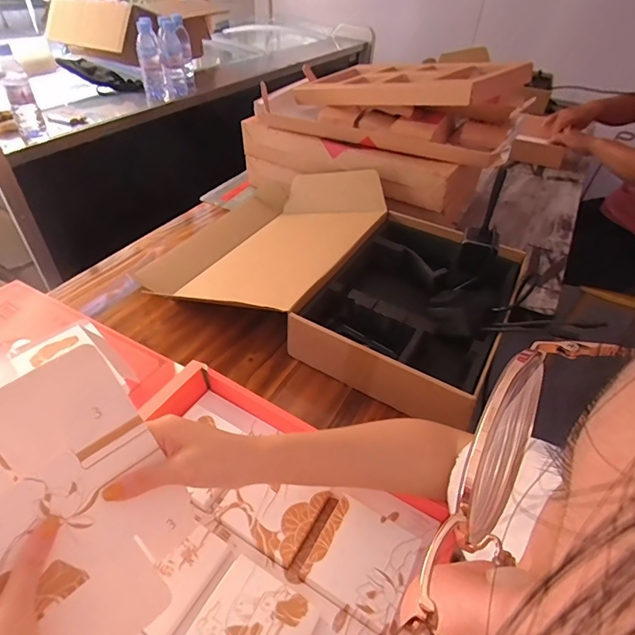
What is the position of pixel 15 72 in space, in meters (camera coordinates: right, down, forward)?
(-0.682, -0.552, 0.945)

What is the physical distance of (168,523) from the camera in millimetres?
339

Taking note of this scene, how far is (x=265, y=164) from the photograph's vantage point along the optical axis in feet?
3.323

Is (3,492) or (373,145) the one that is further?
(373,145)

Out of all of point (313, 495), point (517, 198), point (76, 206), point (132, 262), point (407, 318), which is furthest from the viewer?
point (76, 206)

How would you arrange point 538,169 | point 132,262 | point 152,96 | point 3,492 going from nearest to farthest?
point 3,492
point 132,262
point 538,169
point 152,96

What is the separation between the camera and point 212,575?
0.371m

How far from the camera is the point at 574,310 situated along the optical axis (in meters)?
1.392

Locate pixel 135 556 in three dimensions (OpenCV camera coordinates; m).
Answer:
(-0.140, 0.184, 0.323)

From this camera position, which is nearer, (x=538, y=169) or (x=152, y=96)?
(x=538, y=169)

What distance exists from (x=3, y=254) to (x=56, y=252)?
0.298m

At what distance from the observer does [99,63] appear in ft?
4.751

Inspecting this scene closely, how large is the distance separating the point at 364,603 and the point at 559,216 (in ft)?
3.209

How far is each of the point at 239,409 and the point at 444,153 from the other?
2.078 feet

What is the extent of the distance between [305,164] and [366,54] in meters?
1.847

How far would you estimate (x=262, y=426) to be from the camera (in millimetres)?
498

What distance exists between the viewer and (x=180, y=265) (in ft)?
2.525

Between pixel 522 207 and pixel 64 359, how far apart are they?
1.041 metres

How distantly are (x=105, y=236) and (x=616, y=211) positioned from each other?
2.044 metres

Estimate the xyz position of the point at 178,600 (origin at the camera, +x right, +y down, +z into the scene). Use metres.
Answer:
(-0.116, 0.237, 0.351)

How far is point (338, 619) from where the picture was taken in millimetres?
362

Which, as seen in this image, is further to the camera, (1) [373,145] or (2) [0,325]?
(1) [373,145]

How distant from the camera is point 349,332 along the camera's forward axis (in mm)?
641
